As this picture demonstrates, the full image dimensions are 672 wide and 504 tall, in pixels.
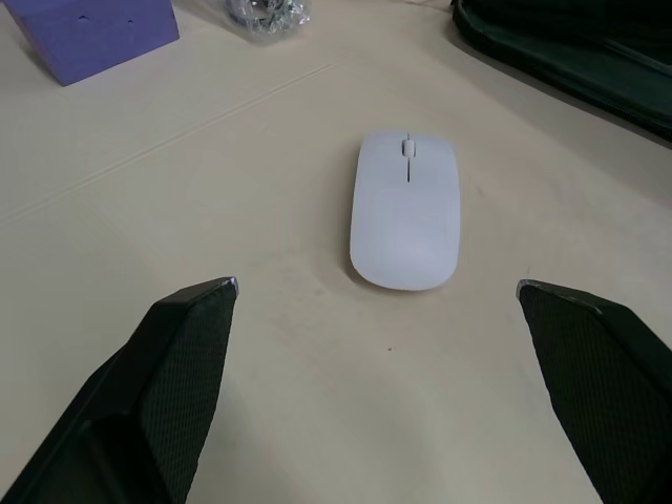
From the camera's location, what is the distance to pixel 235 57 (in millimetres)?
336

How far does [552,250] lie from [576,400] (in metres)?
0.167

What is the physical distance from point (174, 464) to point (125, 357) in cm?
1.9

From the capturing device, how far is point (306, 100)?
0.994 ft

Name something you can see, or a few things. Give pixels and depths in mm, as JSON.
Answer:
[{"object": "mouse", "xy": [406, 209], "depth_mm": 223}]

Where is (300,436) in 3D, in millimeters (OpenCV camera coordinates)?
(-14, 75, 166)

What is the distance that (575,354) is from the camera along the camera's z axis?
7.8 centimetres

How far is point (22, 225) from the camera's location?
236mm

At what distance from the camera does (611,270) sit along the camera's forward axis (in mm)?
217

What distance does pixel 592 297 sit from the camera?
0.081 m

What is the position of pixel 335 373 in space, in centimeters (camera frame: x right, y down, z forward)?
(0.0, 5.5, 18.5)

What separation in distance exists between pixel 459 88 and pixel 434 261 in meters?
0.172

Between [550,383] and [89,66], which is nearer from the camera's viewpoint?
[550,383]

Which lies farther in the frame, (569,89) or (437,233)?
(569,89)

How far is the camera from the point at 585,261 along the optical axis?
0.721 ft

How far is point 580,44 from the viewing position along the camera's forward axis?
0.290 metres

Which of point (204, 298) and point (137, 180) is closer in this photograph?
point (204, 298)

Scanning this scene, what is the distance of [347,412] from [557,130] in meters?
0.239
